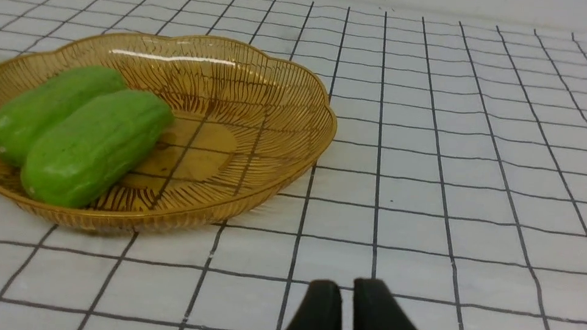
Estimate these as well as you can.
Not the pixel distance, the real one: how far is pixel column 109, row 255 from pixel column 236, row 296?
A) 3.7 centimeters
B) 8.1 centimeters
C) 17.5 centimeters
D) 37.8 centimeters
B)
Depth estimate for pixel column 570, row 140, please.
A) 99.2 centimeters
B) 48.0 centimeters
B)
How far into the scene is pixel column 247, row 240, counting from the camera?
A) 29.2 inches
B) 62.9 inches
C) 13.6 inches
C)
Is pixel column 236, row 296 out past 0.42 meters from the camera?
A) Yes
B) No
B)
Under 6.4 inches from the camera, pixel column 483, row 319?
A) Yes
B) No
B)
